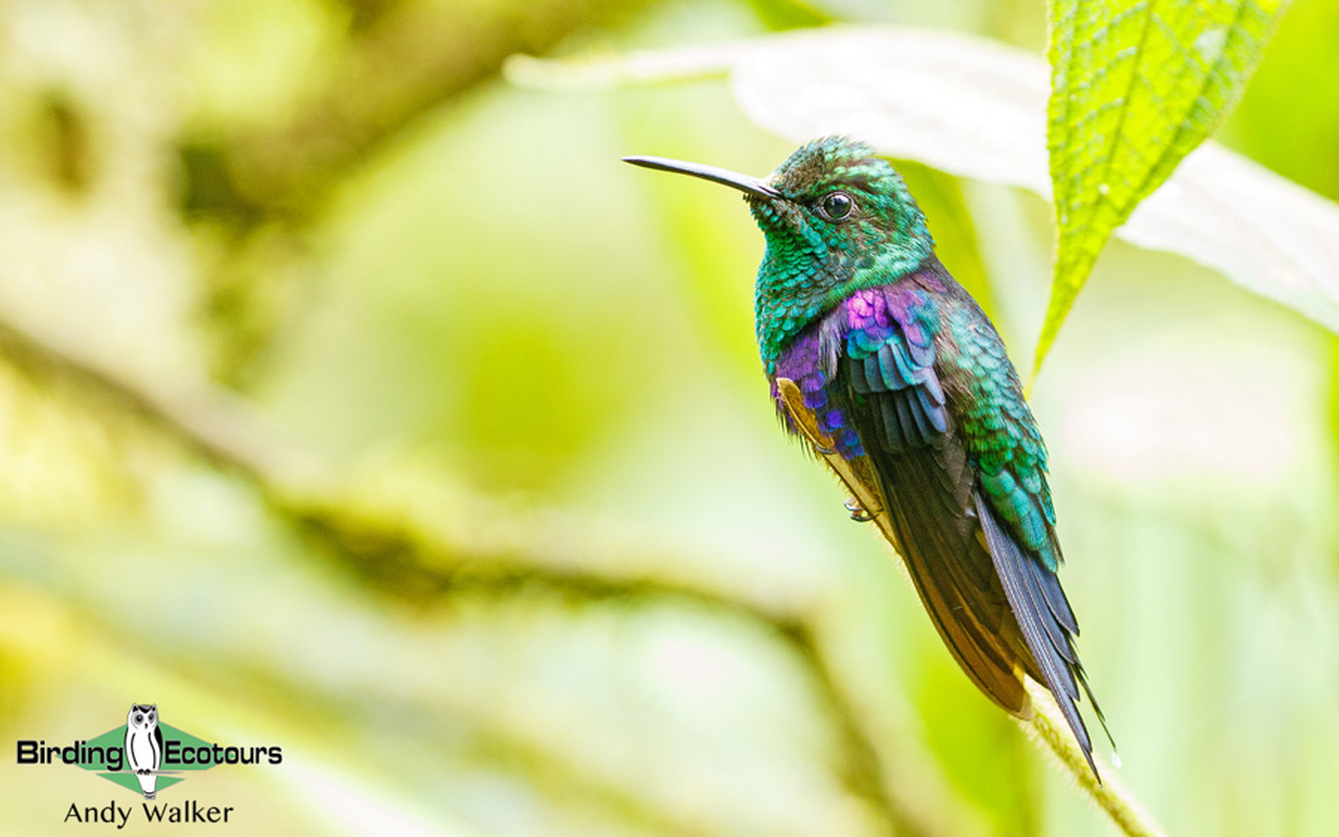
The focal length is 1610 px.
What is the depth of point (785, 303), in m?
0.20
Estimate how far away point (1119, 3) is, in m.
0.16
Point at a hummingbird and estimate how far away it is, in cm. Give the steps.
Position in the image: (910, 410)
Edges: (790, 160), (1098, 776)
Size in the image = √((1098 − 790)² + (776 − 160)²) = 689 px
Physical size ≈ 8.3 cm
Distance = focal length × physical size ÷ size in the image = 1610 × 8.3 ÷ 689 = 19.4 cm
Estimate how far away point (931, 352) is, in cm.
19.4
